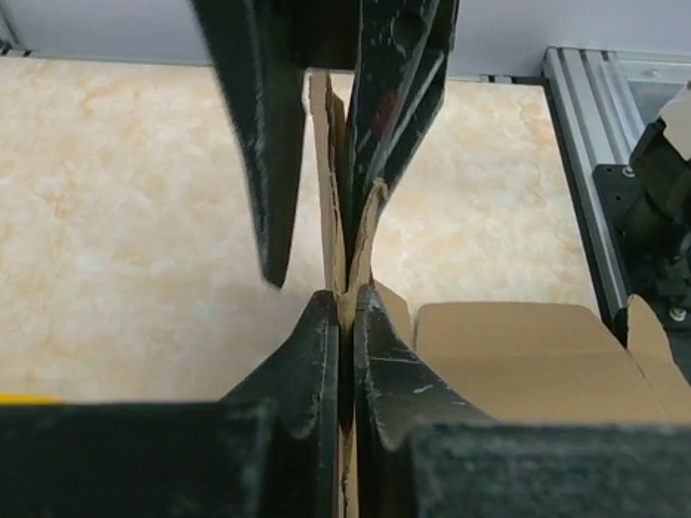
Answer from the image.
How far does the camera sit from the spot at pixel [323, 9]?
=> 16.5 centimeters
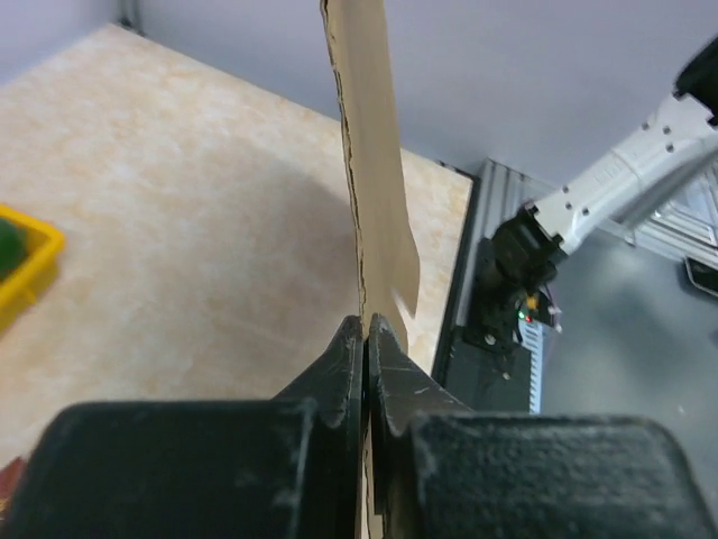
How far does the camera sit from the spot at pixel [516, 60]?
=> 69.3 centimeters
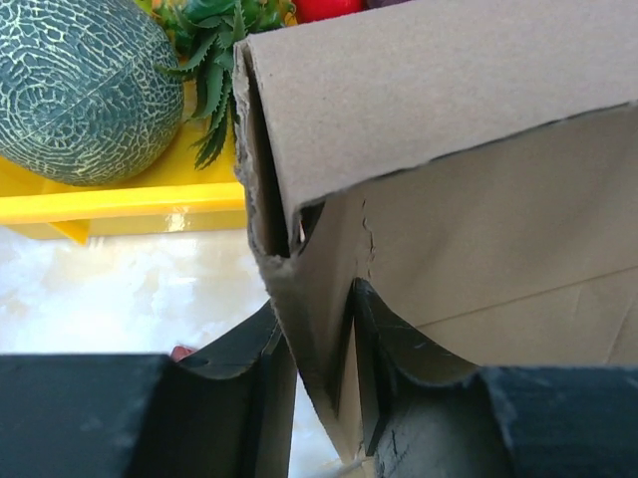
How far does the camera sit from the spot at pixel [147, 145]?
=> 23.1 centimeters
